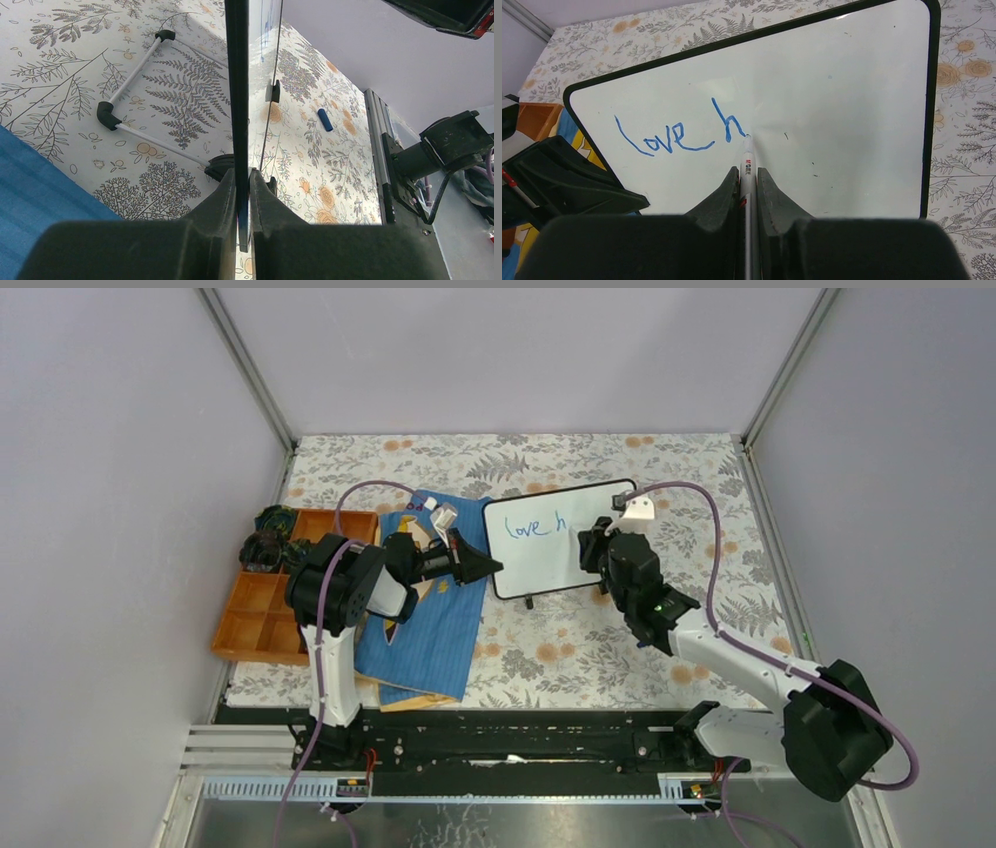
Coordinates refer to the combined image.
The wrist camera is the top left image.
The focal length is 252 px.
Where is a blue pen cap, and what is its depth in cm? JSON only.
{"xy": [324, 120], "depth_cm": 43.7}
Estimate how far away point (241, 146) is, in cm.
10.0
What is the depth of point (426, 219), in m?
0.443
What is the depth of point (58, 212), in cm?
14.5
